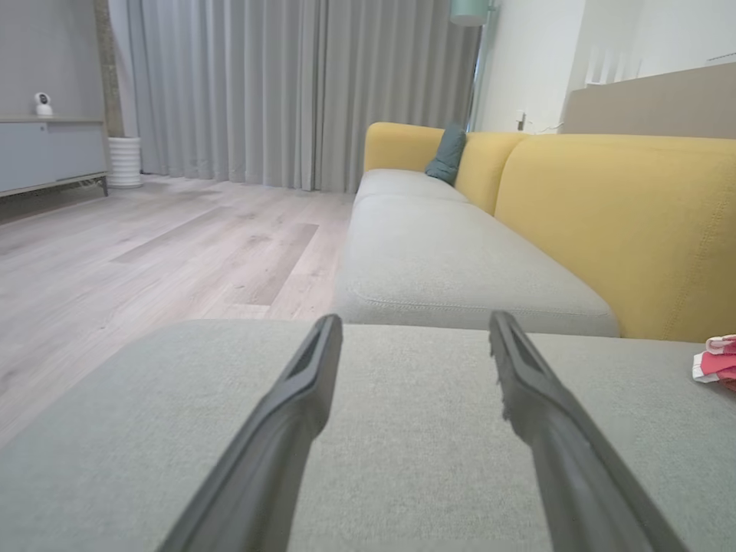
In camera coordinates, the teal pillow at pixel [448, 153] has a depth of 2.391 metres.
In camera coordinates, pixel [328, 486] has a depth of 0.256 metres.
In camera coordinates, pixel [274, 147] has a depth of 3.699 metres.
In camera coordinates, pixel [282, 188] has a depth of 3.719 metres.
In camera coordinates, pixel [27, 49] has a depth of 2.404 metres.
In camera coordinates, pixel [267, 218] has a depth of 2.546 metres.
